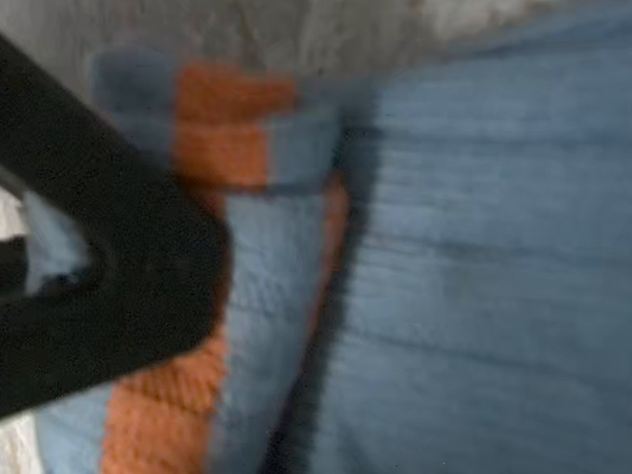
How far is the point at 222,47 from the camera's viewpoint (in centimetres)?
8.7

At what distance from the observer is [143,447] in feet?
0.211

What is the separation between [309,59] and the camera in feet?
0.271

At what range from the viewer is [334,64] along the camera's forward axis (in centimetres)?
8.1

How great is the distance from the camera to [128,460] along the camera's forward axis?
6.4 centimetres

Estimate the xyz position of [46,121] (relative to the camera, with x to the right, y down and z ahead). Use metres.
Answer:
(-0.026, -0.011, 0.048)

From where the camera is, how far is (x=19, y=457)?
123 millimetres

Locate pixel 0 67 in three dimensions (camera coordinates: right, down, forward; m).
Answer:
(-0.029, -0.015, 0.044)

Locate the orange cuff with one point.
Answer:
[186,416]

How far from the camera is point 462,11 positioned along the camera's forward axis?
2.95 inches

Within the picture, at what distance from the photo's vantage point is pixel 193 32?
0.089 meters
